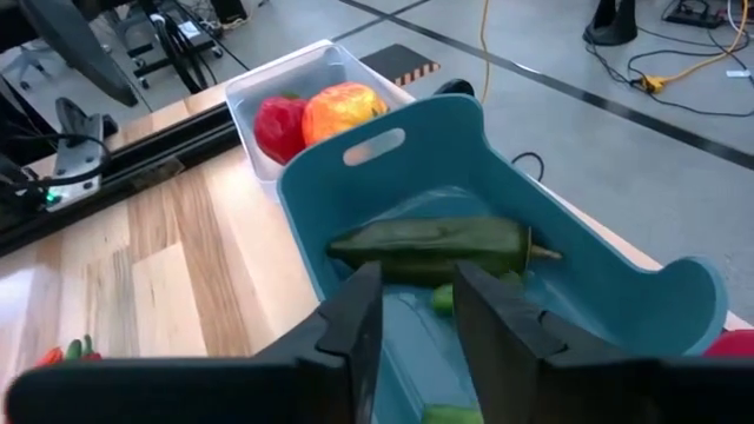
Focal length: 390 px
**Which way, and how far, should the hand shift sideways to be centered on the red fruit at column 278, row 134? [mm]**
99 millimeters left

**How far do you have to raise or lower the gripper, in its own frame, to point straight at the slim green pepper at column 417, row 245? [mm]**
48 millimeters down

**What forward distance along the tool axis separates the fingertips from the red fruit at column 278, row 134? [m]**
0.229 meters

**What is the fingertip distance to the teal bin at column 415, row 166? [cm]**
19.1 centimeters

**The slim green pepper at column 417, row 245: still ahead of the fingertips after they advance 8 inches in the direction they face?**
no

